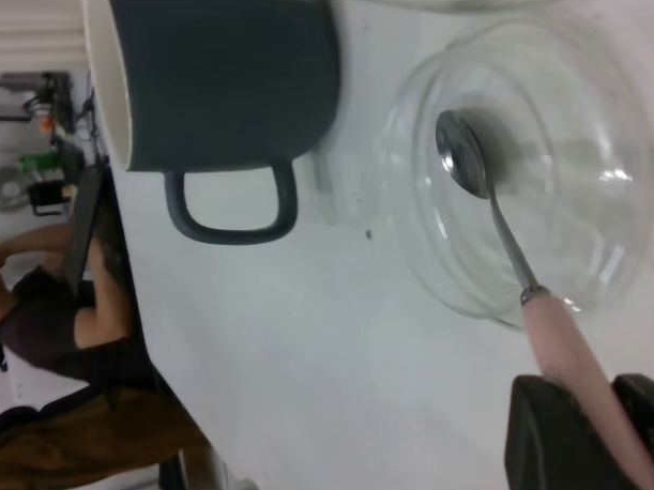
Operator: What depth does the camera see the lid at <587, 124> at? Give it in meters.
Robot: Looks like 0.173 m.
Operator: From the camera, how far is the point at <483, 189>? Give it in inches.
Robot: Roughly 7.8 in from the viewpoint.
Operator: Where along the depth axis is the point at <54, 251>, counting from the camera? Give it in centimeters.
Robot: Looks like 228.9 cm.
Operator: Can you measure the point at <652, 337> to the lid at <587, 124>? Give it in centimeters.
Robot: ~5.8 cm
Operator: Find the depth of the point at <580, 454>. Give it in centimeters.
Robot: 9.5 cm or so.
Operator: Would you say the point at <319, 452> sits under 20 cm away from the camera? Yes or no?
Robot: no
